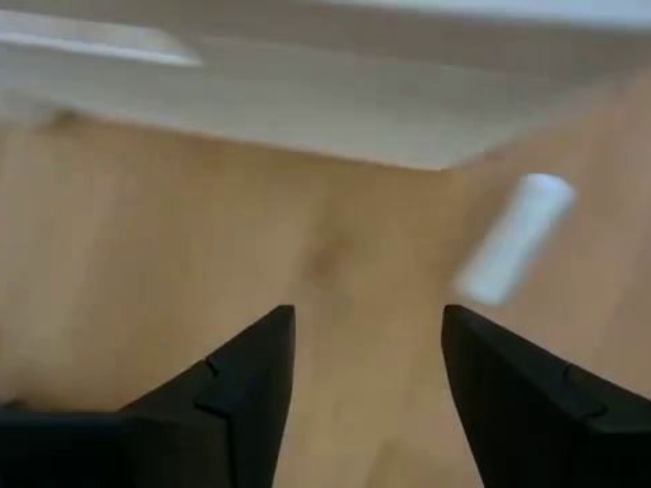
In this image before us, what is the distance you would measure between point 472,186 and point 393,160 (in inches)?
2.10

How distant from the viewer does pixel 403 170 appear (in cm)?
27.6

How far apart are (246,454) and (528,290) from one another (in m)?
0.24

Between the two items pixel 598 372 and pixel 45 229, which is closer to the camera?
pixel 598 372

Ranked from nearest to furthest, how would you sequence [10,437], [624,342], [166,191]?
1. [10,437]
2. [624,342]
3. [166,191]

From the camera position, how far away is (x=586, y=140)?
0.26m

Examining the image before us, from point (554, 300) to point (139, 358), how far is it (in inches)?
10.73

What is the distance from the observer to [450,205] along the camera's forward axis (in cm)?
27.1

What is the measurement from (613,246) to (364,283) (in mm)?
147

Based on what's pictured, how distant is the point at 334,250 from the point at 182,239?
4.11 inches

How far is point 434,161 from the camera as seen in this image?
242mm

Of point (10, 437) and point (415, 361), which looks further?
point (415, 361)

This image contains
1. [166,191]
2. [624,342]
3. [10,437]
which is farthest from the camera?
[166,191]

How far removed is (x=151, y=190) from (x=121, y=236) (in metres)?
0.04

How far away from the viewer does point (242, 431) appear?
0.212 feet

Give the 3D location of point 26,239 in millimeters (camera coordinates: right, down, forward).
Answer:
(-219, -4, 313)

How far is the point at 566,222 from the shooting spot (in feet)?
0.86

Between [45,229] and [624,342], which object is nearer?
[624,342]

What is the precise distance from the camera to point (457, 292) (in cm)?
27.0

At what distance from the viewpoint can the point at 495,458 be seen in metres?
0.08

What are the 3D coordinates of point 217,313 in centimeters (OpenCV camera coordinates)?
(-7.3, 4.7, 29.3)

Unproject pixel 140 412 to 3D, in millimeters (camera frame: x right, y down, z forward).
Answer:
(-25, 23, 59)

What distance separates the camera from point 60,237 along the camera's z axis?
0.31 meters
